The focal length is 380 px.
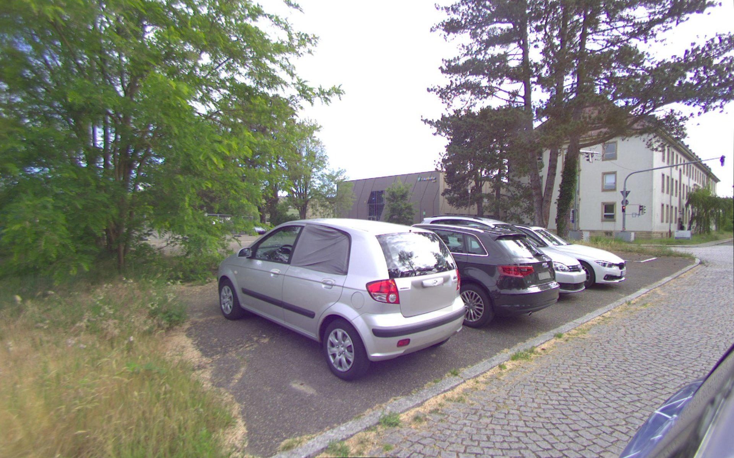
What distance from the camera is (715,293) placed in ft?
28.5

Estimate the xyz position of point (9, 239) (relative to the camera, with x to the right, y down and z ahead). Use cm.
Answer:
(-417, 17, 449)

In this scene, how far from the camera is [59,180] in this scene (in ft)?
17.3

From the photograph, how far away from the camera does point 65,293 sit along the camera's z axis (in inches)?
221

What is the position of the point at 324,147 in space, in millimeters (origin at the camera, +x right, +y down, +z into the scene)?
(-4507, -8868, 45104)

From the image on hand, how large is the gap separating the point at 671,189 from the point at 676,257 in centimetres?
3864

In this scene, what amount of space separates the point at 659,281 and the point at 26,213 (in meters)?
14.1

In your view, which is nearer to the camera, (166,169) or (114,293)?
(114,293)

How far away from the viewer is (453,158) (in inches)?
907

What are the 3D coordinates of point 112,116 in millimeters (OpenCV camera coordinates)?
(-4184, -1754, 6372)

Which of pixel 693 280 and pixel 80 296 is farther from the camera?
pixel 693 280

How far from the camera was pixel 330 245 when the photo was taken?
403 centimetres

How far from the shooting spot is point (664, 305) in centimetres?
745

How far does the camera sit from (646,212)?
137 ft

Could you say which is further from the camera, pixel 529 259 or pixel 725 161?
pixel 725 161

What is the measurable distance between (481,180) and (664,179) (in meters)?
20.6

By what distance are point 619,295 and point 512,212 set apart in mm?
39998

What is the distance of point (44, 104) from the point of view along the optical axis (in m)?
5.93

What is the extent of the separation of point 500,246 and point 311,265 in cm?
288

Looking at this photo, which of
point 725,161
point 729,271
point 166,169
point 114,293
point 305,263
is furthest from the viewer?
point 725,161

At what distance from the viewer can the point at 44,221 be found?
4.68m

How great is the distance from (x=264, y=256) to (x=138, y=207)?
3.41 metres

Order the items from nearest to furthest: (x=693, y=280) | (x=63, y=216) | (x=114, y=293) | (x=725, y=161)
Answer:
(x=63, y=216) < (x=114, y=293) < (x=693, y=280) < (x=725, y=161)
